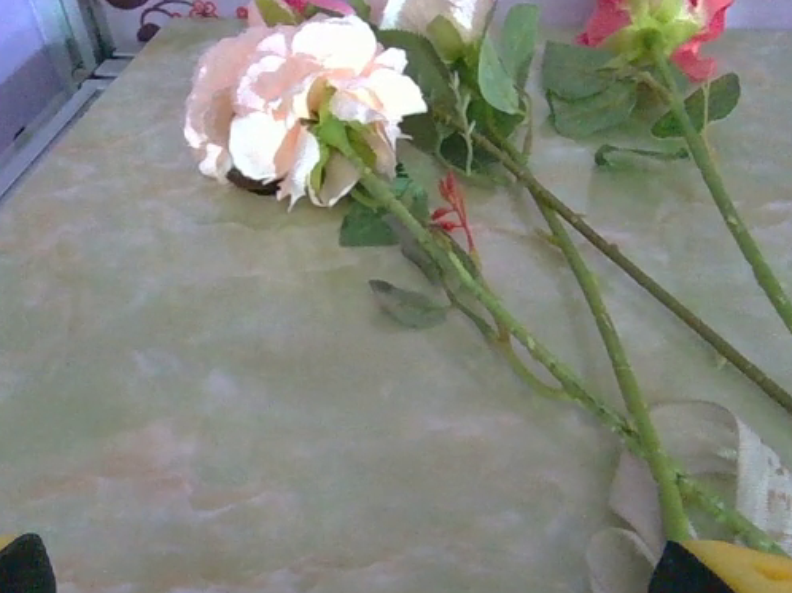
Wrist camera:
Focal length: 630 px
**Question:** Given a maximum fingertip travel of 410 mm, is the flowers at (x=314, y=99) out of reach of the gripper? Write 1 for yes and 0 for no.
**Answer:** 0

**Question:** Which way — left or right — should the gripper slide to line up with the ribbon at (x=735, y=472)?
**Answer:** Right.

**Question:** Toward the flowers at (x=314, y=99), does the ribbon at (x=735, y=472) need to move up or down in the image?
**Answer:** Up.

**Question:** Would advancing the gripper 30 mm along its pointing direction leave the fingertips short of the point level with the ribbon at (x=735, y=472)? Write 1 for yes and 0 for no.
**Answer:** 1

